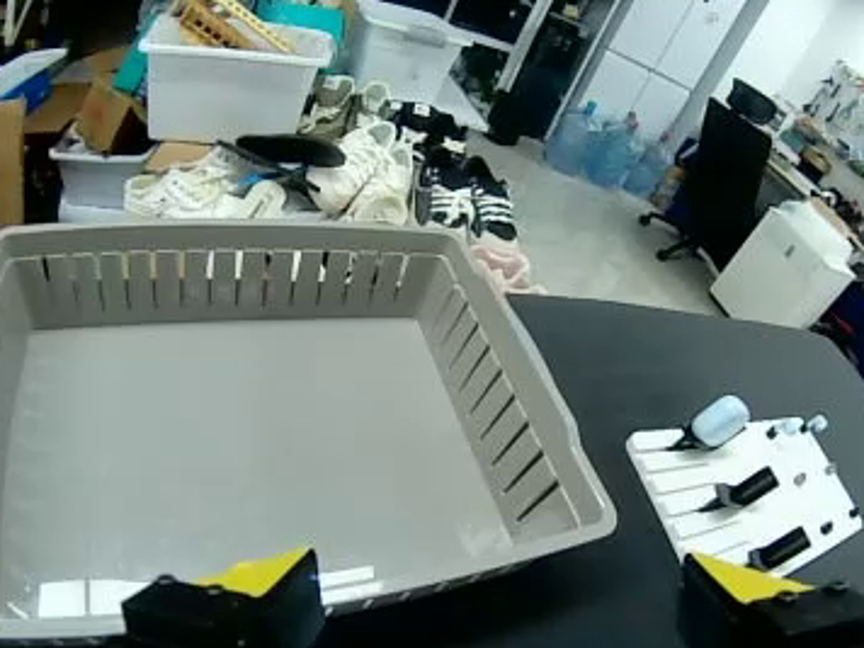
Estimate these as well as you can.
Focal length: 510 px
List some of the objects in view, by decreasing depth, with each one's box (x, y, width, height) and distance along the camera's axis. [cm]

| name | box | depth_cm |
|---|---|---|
| black office chair | [638, 80, 139, 187] | 249.2 |
| cardboard box | [78, 78, 72, 77] | 101.2 |
| white shoe | [308, 121, 88, 95] | 86.8 |
| white plastic bin | [141, 12, 191, 131] | 77.1 |
| white plastic board | [626, 417, 238, 161] | 45.3 |

